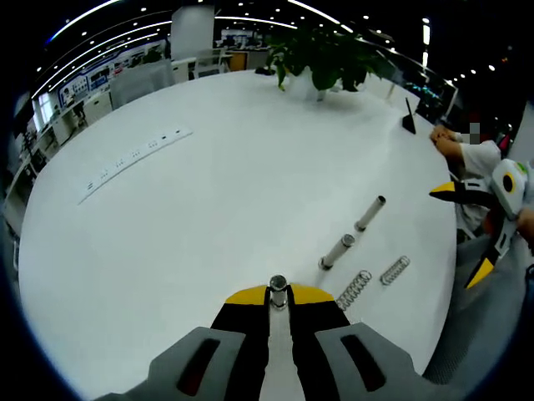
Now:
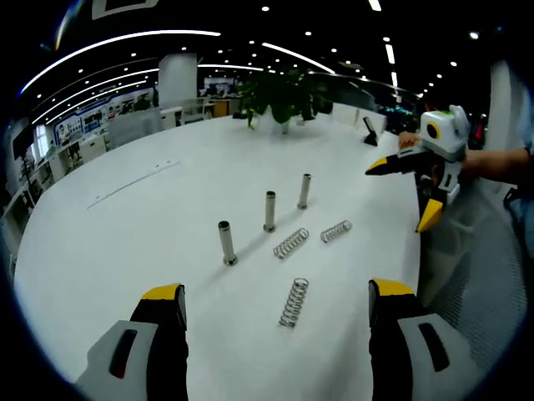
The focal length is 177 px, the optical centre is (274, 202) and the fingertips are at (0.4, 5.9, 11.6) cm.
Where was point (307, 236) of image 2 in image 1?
[367, 277]
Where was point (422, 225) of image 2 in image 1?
[472, 283]
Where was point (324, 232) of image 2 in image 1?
[386, 275]
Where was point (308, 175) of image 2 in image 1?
[382, 195]
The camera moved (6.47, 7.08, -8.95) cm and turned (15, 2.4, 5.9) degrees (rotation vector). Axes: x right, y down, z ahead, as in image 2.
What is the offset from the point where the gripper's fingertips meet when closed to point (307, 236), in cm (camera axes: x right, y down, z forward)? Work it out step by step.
In image 1: (367, 277)
Lens distortion: too large to triangulate
Depth ≈ 23.8 cm
Right of the camera ≈ 4.6 cm
Down from the camera ≈ 4.6 cm
Offset = (right, down, depth) − fingertips = (4.6, 4.6, 23.8) − (0.4, 5.9, 11.6) = (4.2, -1.3, 12.2) cm
Between the fingers? no
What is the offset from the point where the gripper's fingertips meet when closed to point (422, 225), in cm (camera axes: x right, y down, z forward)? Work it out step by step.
In image 1: (472, 283)
Lens distortion: too large to triangulate
Depth ≈ 16.7 cm
Right of the camera ≈ 19.1 cm
Down from the camera ≈ 2.9 cm
Offset = (right, down, depth) − fingertips = (19.1, 2.9, 16.7) − (0.4, 5.9, 11.6) = (18.7, -3.0, 5.1) cm
Between the fingers? no
